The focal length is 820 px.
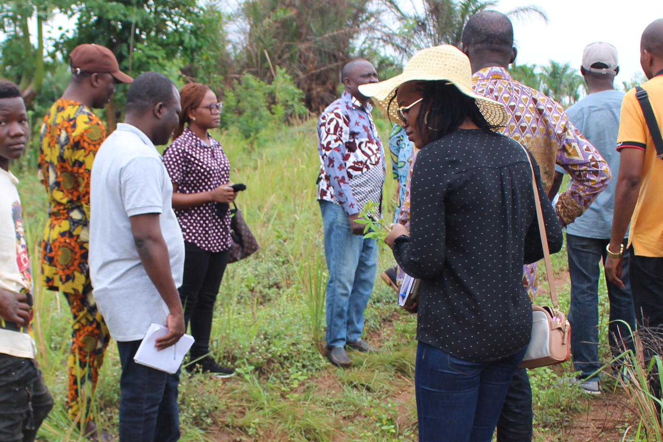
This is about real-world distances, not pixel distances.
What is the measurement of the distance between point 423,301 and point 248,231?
2.74m

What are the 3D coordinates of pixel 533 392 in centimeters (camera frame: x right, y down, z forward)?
(120, 102, 487)

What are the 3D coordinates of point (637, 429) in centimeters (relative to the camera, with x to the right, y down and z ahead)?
(139, 95, 373)

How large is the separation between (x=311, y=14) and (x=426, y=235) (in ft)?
55.3

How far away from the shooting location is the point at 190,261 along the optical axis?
4935 millimetres

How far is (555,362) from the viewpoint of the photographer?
283 centimetres

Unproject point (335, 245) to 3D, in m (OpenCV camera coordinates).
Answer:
(0.03, 0.17, 5.56)

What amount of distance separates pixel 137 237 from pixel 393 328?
3.35 meters

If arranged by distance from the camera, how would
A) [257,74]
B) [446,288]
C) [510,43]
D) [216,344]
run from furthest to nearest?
[257,74] → [216,344] → [510,43] → [446,288]

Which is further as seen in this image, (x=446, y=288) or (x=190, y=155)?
(x=190, y=155)

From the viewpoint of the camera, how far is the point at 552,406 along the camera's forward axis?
4.74 m

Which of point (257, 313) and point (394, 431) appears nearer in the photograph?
point (394, 431)

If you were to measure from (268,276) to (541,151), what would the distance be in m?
4.03

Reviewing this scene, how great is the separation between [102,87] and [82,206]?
0.59 meters

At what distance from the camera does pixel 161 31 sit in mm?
13312

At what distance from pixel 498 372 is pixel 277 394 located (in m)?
2.51

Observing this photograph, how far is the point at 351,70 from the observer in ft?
18.3

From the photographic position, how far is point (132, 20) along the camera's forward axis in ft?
41.5

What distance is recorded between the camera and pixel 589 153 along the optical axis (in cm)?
371

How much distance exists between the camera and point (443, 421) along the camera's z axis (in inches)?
107

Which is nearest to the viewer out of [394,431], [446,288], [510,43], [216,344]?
[446,288]

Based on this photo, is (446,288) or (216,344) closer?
(446,288)

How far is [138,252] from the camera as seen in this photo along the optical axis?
3.65m
